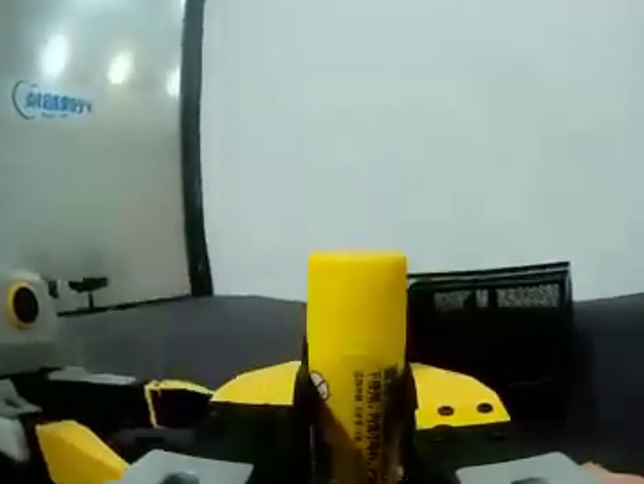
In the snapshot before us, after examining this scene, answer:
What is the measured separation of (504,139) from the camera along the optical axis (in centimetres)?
53.6

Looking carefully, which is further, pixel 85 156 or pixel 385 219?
pixel 85 156

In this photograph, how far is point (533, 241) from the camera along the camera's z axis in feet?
1.73

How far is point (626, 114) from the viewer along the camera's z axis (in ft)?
1.31

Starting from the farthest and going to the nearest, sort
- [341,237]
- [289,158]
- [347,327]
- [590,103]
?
[289,158] → [341,237] → [590,103] → [347,327]

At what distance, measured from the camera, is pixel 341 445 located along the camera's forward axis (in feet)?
0.35

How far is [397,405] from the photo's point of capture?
0.11 m

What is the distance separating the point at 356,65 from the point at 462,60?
0.736ft

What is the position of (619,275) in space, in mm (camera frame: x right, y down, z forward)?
(434, 66, 439)

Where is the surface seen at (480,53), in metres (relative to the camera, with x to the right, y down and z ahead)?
(0.260, -0.309, 0.537)

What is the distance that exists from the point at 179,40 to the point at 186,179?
45.3 cm

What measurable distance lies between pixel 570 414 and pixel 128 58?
3.942ft

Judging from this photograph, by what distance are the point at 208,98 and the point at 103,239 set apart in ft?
1.64

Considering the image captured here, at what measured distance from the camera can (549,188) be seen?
500mm

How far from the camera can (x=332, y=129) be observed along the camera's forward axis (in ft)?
2.46

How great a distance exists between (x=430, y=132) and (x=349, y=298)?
58.0cm

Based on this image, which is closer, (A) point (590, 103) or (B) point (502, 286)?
(B) point (502, 286)

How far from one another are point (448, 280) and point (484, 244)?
27.4 centimetres

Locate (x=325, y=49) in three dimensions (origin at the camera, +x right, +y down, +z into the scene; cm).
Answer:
(0.1, -40.7, 74.2)

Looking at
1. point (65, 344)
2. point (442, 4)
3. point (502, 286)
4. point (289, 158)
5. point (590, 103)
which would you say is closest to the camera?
point (502, 286)

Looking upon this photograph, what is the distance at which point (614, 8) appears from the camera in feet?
1.22

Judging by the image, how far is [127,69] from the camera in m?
0.91
